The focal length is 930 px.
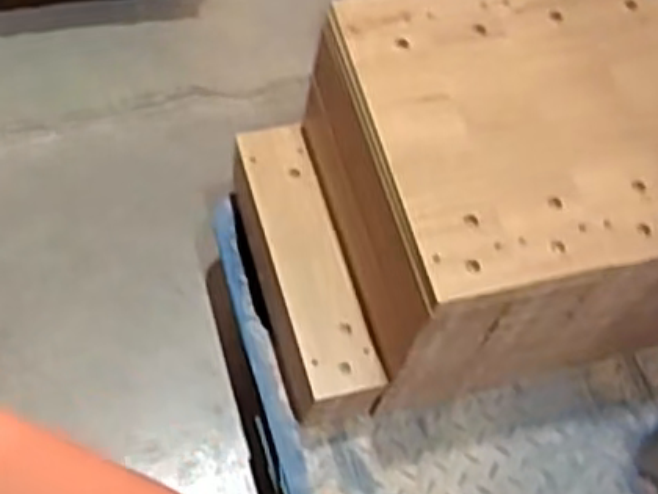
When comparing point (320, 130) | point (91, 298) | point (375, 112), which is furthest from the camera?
point (91, 298)

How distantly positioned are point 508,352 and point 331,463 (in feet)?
0.87

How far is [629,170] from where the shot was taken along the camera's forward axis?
980 mm

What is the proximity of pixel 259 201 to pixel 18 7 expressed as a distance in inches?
28.61

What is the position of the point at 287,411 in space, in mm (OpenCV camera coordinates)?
(-54, 212, 1189)

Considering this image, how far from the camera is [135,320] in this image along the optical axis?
4.540 feet

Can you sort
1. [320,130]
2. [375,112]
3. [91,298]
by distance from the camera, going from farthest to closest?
1. [91,298]
2. [320,130]
3. [375,112]

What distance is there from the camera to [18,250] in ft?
4.56

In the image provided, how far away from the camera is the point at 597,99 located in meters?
1.02

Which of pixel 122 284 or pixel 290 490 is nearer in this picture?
pixel 290 490

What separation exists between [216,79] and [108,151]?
0.786 ft

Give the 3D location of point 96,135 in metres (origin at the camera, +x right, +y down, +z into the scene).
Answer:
(-0.385, -0.184, 1.503)

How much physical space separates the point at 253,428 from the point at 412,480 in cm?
28.6

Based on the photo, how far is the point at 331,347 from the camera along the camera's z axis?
1.09 m

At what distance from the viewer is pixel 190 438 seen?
4.416ft

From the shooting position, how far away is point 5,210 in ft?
4.65

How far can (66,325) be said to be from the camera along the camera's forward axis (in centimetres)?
135.2

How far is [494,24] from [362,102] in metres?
0.18

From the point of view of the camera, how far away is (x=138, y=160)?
1.49 meters

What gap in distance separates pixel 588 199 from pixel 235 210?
0.51m

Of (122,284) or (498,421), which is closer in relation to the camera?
(498,421)

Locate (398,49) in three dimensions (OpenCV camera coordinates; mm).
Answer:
(73, -212, 1008)

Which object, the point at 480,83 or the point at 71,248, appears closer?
the point at 480,83
